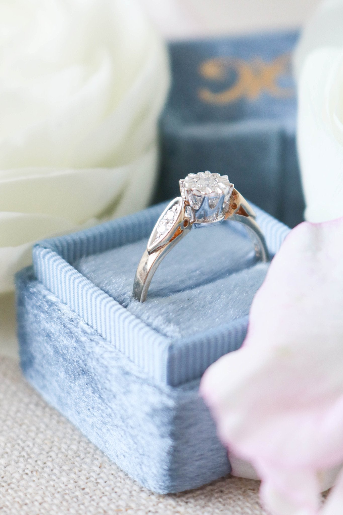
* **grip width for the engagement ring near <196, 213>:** 20 mm.
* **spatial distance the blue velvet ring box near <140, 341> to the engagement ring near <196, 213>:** 21 mm.
